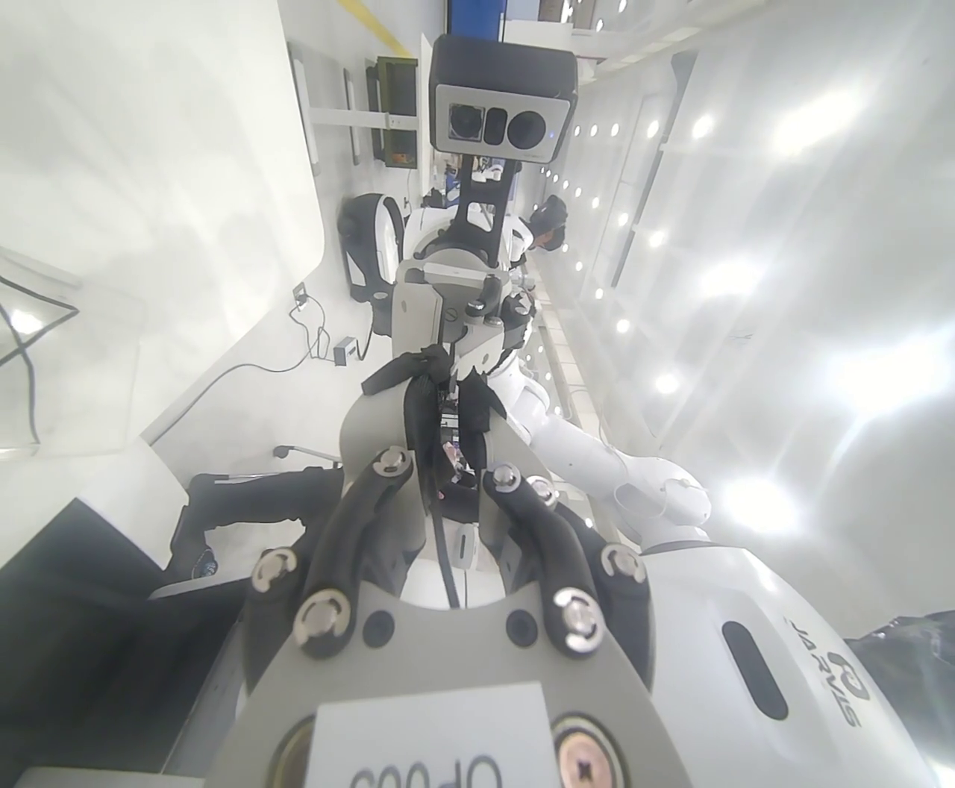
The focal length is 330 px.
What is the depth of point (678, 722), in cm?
28.8
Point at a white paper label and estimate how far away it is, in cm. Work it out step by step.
Pixel: (489, 737)
Edge pixels: (312, 743), (550, 734)
Apparent span = sqrt((550 - 312)^2 + (743 - 734)^2) = 238 px
Physical span ≈ 3.4 cm
Distance = focal length * physical span / apparent span = 330 * 3.4 / 238 = 4.7 cm
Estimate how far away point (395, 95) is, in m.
2.381
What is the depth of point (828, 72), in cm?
318.7
